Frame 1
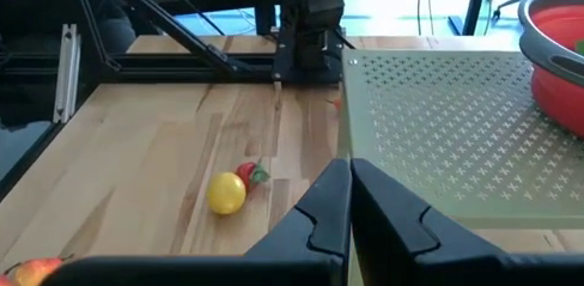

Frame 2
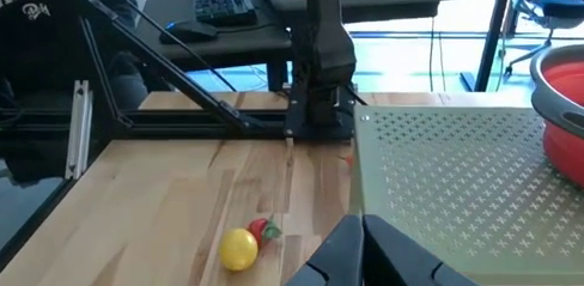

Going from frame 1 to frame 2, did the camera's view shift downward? No
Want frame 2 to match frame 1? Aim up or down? Down
